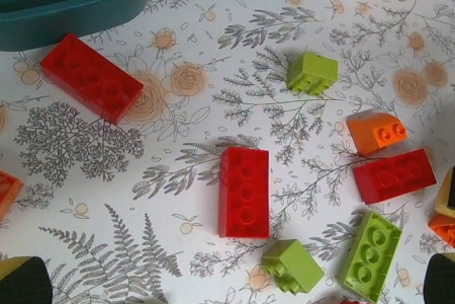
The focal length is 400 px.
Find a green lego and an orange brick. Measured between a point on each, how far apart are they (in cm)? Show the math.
Green lego: at (287, 260), depth ≈ 26.5 cm
Orange brick: at (377, 131), depth ≈ 32.3 cm
Gap across the image ≈ 12.0 cm
Depth gap = 32.3 - 26.5 = 5.8 cm
Total distance = √(gap across the image² + depth gap²) = √(12.0² + 5.8²) = 13.3 cm
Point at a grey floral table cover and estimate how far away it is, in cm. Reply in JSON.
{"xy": [440, 48], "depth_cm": 41.3}
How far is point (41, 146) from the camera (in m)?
0.270
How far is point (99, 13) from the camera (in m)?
0.267
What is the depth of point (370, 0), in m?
0.403
